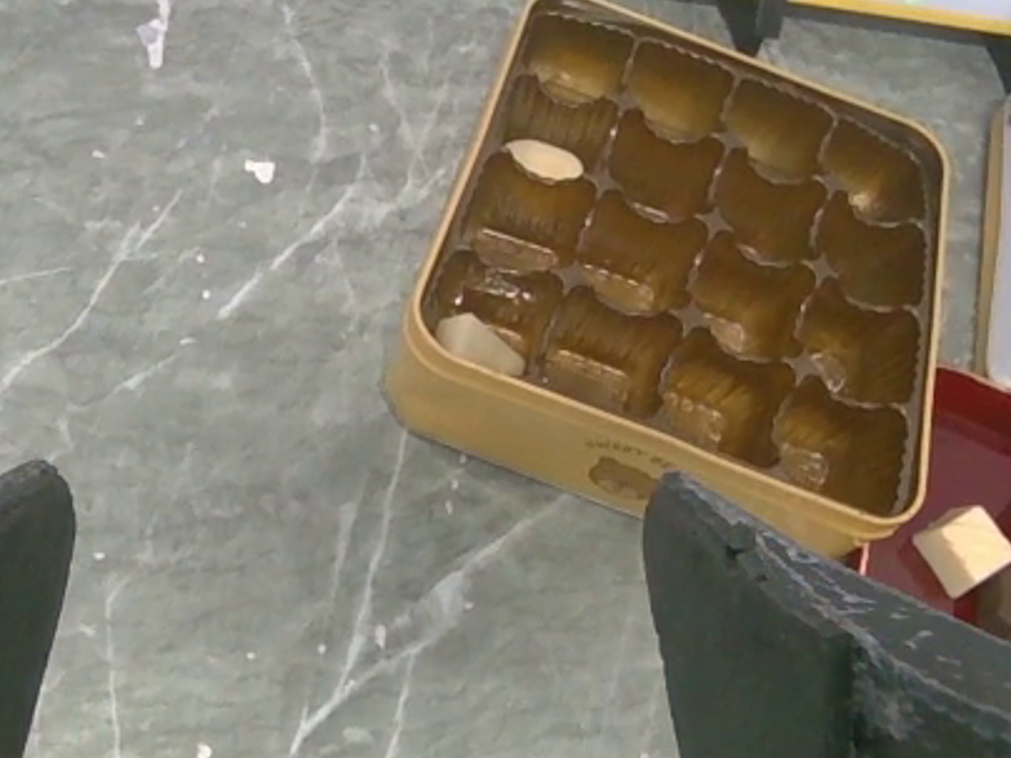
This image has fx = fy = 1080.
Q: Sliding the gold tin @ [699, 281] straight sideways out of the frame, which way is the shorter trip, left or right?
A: Right
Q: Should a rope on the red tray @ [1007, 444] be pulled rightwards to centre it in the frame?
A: No
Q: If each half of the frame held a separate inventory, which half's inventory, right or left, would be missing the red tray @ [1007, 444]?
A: Left
